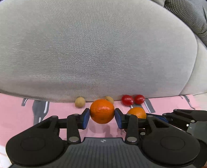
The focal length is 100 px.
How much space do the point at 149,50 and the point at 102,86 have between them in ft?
0.469

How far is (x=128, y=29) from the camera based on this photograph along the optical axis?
175mm

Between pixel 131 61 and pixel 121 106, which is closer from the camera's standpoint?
pixel 131 61

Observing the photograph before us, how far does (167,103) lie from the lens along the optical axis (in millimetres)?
293

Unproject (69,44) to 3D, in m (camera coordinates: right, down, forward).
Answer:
(-0.063, -0.073, 0.167)

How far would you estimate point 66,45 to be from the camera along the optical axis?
0.546ft

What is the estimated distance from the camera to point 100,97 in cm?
25.2

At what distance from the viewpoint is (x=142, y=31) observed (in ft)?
0.595

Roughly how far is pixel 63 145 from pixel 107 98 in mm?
195

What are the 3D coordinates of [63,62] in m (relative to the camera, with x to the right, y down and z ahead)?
(-0.078, -0.042, 0.182)

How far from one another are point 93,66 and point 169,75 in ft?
0.775

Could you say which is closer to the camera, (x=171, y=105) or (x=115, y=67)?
(x=115, y=67)

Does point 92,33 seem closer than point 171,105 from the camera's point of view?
Yes

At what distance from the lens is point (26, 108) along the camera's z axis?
0.177 meters

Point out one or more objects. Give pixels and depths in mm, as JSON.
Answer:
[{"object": "pink cloth", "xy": [60, 108], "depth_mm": 222}, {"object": "dark orange tangerine", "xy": [102, 111], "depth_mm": 139}, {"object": "large grey cushion", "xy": [97, 49], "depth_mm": 182}]

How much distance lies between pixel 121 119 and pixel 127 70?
0.467ft

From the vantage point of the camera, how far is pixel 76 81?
0.210 m

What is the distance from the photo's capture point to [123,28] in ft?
0.564
